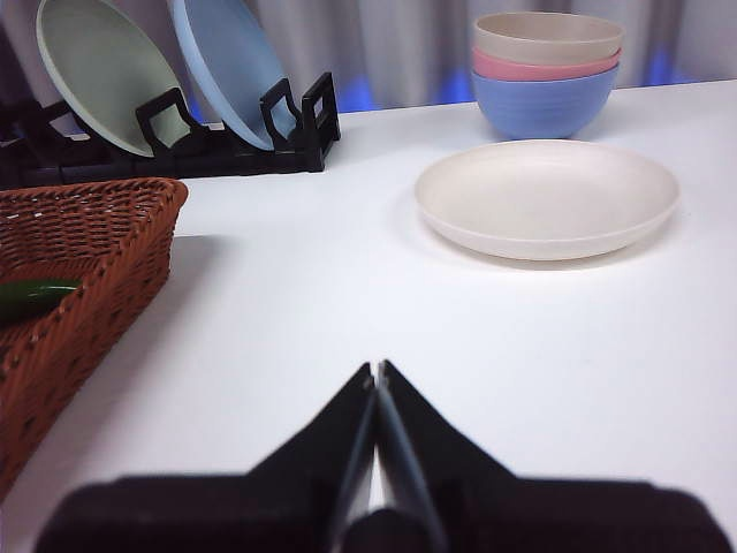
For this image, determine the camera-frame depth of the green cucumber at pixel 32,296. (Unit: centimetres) about 33.9 cm
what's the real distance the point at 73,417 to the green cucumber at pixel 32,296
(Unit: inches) about 4.0 in
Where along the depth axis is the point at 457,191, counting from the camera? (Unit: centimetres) about 47.0 cm
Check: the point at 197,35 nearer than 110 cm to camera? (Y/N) Y
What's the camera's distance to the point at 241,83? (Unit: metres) about 0.596 m
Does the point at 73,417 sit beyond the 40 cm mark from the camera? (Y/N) N
